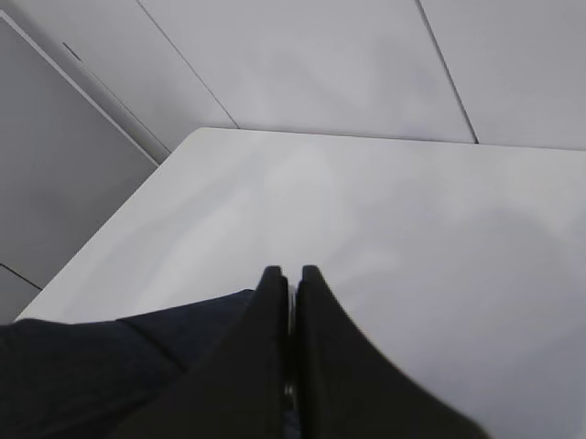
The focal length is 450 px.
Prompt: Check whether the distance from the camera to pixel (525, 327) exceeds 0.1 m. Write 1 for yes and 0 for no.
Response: 1

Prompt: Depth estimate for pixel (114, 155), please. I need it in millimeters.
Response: 1030 mm.

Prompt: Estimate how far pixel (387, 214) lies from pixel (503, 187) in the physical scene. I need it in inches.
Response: 3.7 in.

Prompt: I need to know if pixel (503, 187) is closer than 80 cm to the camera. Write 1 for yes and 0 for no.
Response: 1

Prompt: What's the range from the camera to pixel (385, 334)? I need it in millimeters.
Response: 320 mm.

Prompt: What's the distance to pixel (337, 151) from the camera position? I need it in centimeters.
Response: 50.4 cm.

